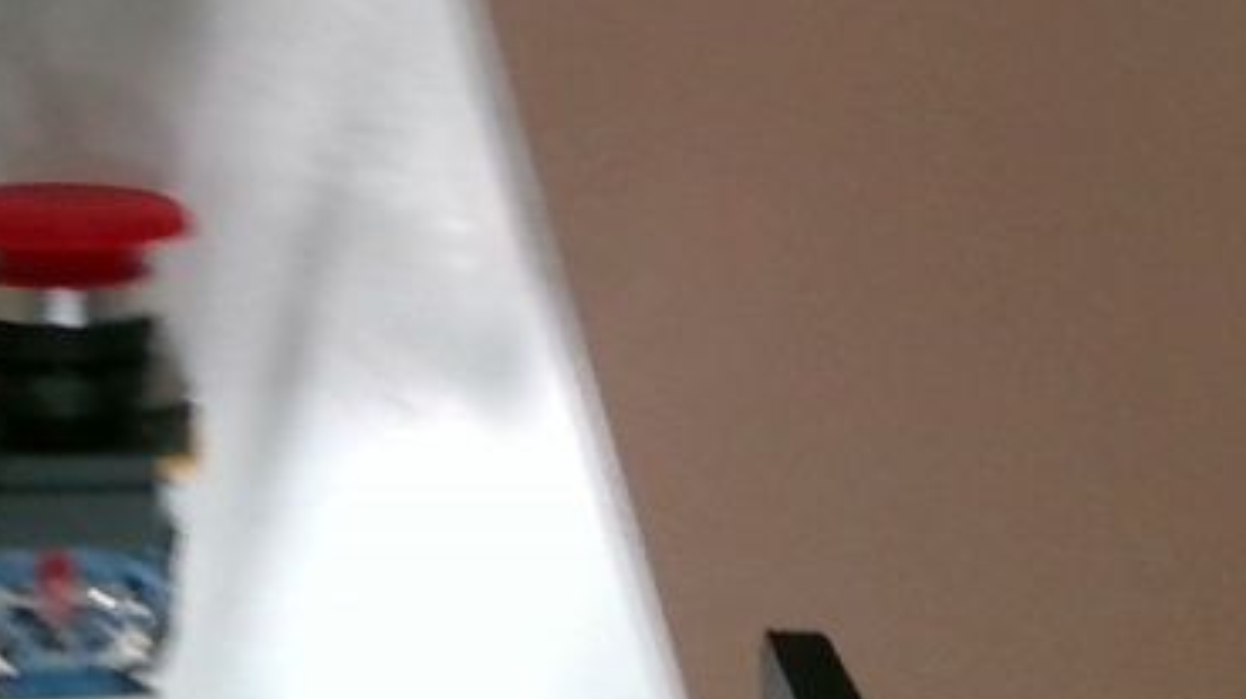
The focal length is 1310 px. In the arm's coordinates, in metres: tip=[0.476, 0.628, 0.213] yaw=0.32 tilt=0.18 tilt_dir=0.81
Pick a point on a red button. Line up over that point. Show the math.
Red button: pixel (62, 423)
Spot straight below the gripper: (344, 493)
Offset right in the image ≈ -0.047 m
Offset up in the image ≈ 0.019 m
Image right, in the arm's axes = (cos(yaw), sin(yaw)) = (cos(0.32), sin(0.32)) = (0.949, 0.315)
Image up, in the arm's axes = (-sin(yaw), cos(yaw)) = (-0.315, 0.949)
Move = offset right * image right + offset up * image up = -0.047 * (0.949, 0.315) + 0.019 * (-0.315, 0.949) = (-0.051, 0.003) m
Target = tip + move = (0.476, 0.628) + (-0.051, 0.003) = (0.425, 0.631) m
Distance to move = sqrt((-0.051)^2 + 0.003^2) = 0.051 m
Already lined up (within 0.02 m)? 0.051 >= 0.02, so no
